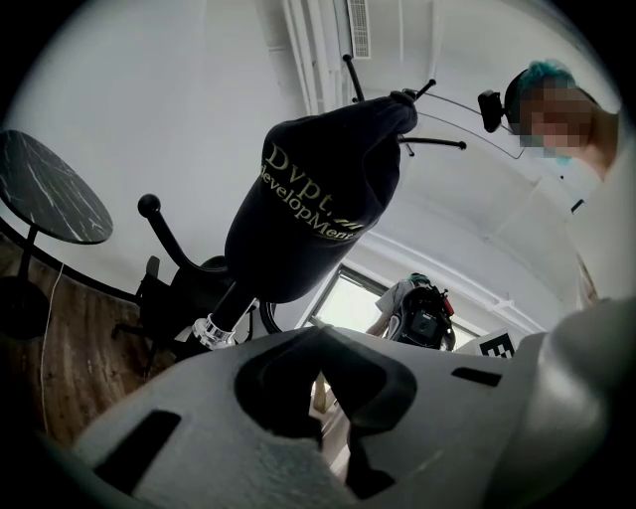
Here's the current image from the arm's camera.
> What is the distance between the camera and the surface at column 191, row 249? Answer in feet. Roughly is fine. Format: JSON
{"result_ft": 4}
> Give me the depth of the surface at column 429, row 165. Answer in feet. Roughly is fine. Format: JSON
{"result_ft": 5}
> what's the gap in depth from the surface at column 196, row 147 to the surface at column 250, row 179
Answer in feet. Roughly is fine. Format: JSON
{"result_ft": 2}
> Could you estimate how far the surface at column 196, row 242 is from the camera? Answer in feet. Roughly is fine. Format: JSON
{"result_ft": 4}
> How far is the surface at column 365, row 300 from me, looking through this camera? Answer in feet. Roughly is fine. Format: JSON
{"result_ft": 6}
